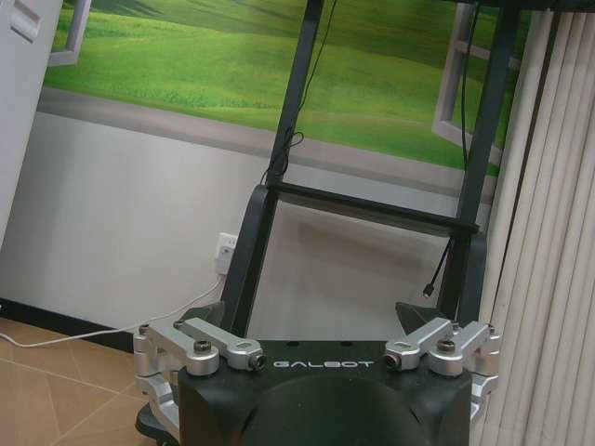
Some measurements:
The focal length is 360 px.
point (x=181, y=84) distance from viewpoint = 116.5 centimetres
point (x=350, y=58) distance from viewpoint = 111.9 centimetres
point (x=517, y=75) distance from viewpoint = 105.9 centimetres
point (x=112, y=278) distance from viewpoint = 116.3 centimetres
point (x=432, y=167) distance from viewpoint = 108.5 centimetres
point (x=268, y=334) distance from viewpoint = 110.3 centimetres
